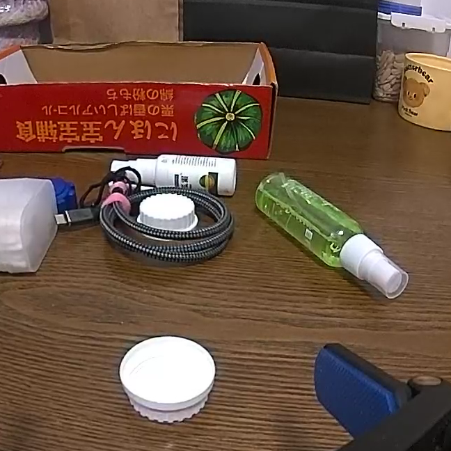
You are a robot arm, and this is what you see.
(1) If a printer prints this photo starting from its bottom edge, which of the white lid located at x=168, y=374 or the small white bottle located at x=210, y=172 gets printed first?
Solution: the white lid
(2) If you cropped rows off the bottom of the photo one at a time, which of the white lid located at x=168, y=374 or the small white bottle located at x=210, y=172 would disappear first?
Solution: the white lid
